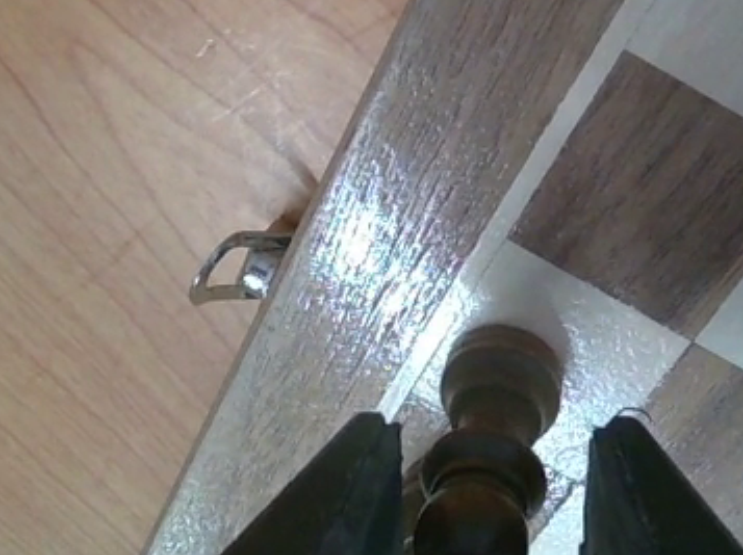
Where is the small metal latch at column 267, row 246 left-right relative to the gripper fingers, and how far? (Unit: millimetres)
left by 38 millimetres
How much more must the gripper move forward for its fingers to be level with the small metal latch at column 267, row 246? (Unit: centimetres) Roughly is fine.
roughly 4 centimetres
